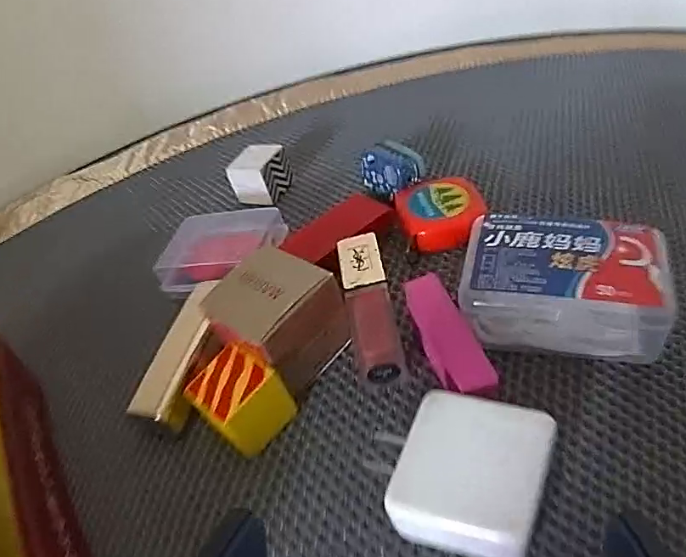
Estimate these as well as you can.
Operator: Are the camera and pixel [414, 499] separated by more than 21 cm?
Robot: Nope
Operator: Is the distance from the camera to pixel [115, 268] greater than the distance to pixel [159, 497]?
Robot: Yep
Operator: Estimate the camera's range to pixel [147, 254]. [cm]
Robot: Depth: 34.0 cm.
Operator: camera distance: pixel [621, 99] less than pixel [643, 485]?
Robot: Nope
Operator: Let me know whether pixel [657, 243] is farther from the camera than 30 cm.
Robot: Nope
